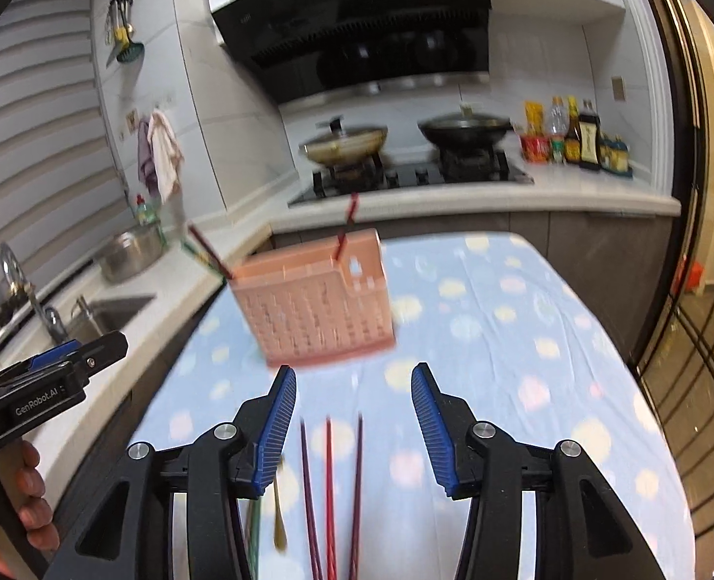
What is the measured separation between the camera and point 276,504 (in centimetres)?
24.1

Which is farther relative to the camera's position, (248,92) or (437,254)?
(248,92)

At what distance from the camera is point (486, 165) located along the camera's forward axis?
88.7 centimetres

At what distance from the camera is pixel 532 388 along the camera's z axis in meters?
0.297

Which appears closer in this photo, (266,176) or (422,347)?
(422,347)

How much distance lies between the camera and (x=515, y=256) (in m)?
0.541

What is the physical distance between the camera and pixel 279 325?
1.208 feet

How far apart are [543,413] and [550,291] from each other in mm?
243

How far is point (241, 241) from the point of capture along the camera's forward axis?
75.0 centimetres

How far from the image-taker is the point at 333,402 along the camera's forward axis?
1.133 ft

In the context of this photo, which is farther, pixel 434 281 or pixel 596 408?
pixel 434 281

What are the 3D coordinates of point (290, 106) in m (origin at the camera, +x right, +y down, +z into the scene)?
(-0.286, -0.805, 1.134)

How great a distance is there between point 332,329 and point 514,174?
0.778 m

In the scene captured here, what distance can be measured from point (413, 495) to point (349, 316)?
219 millimetres

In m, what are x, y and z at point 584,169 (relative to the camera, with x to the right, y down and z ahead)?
(0.839, -0.452, 0.822)

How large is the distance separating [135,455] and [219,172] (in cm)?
96.2

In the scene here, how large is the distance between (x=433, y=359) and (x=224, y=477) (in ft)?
1.133

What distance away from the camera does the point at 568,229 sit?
2.246ft

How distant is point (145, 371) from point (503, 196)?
34.44 inches

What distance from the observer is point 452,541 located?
0.183 m

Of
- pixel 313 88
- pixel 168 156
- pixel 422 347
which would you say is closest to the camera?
pixel 422 347

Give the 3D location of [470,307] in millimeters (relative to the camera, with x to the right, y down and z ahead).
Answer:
(175, 26, 445)

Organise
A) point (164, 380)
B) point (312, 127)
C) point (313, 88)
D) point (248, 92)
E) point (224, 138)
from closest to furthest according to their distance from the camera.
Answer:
point (164, 380), point (224, 138), point (248, 92), point (313, 88), point (312, 127)
